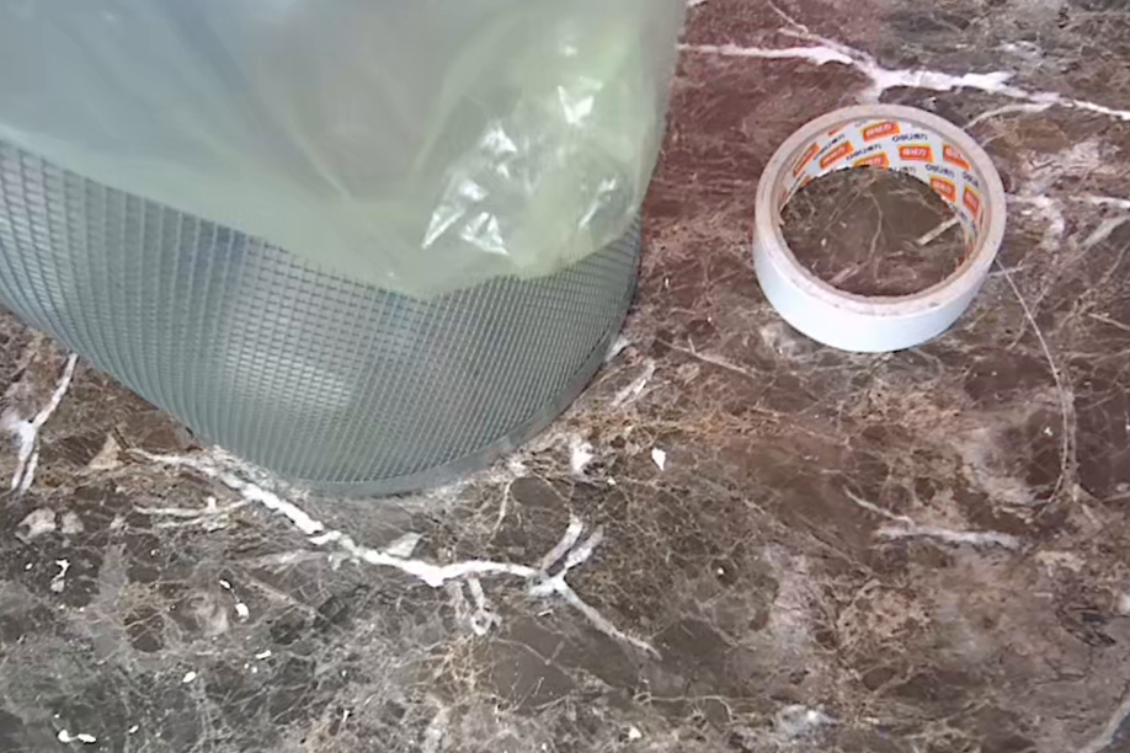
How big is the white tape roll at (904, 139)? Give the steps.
True size ≈ 9.1 cm
Opposite edges: (755, 228), (1003, 228)
Size in the image = 1003 − 755 = 248 px
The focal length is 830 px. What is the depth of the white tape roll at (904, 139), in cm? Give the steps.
Distance from the camera = focal length × true size / size in the image = 830 × 9.1 / 248 = 30.5 cm
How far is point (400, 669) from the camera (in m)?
0.302
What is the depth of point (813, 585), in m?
0.294
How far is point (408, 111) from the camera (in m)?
0.132
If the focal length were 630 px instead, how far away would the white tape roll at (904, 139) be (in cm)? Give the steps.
Distance from the camera = focal length × true size / size in the image = 630 × 9.1 / 248 = 23.1 cm
